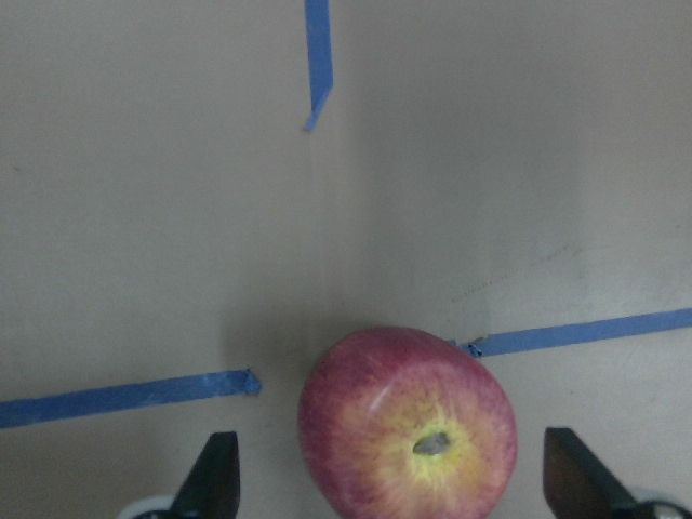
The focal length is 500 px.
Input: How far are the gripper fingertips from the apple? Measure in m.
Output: 0.010
